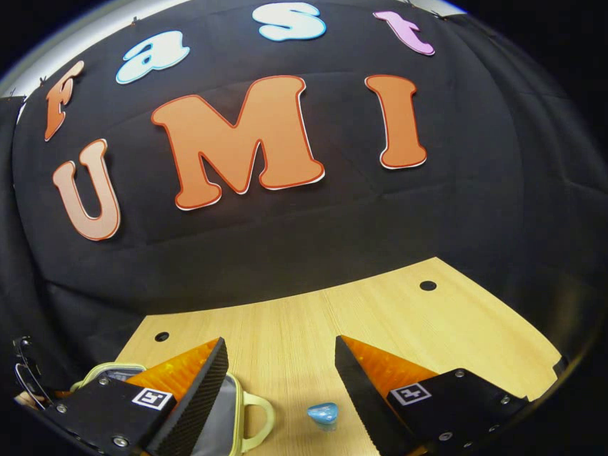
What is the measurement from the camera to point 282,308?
25.10 inches

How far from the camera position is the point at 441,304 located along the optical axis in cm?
51.1

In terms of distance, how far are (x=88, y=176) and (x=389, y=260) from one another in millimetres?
923

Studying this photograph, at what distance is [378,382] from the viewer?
3.24 inches

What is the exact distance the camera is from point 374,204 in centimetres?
58.3

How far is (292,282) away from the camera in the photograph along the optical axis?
2.128 feet

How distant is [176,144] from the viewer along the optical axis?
1.383 ft

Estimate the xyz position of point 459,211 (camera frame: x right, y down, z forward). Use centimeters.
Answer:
(53.3, -7.0, 65.2)

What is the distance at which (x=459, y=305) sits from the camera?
48.3 centimetres

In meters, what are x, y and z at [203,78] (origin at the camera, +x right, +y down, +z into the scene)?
(-0.205, -0.388, 0.373)

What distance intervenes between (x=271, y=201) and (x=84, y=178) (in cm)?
52.9

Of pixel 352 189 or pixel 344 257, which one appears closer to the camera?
pixel 352 189

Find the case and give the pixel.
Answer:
(216, 434)

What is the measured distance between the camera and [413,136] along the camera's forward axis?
1.694ft

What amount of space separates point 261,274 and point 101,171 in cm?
54.8

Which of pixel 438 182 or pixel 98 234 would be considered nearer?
pixel 98 234

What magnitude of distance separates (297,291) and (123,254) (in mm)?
536
